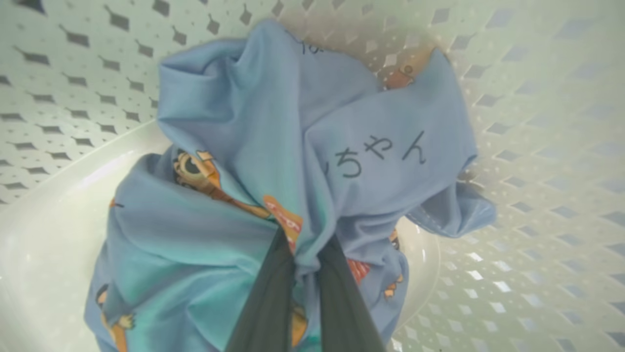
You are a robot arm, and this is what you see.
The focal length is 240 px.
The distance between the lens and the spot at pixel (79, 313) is 11.8 centimetres.
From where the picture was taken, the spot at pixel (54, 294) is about 11.3 centimetres away.
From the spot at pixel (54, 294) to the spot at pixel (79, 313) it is 1.6 centimetres.
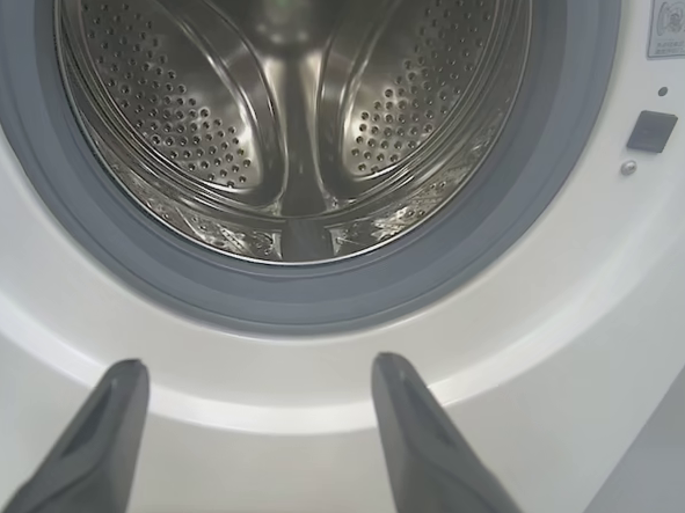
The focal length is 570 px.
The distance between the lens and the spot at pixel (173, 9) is 51.6 centimetres.
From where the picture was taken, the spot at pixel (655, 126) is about 33.1 centimetres away.
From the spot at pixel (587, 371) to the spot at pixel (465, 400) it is 8.3 centimetres.
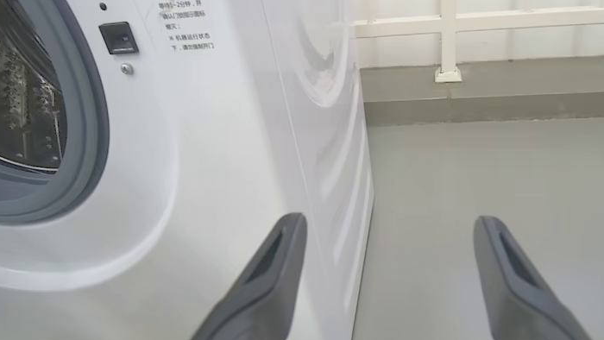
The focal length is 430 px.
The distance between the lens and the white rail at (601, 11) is 82.1 centimetres.
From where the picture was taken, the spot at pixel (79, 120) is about 35.6 centimetres away.
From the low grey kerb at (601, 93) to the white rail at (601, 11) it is 18.4 centimetres.
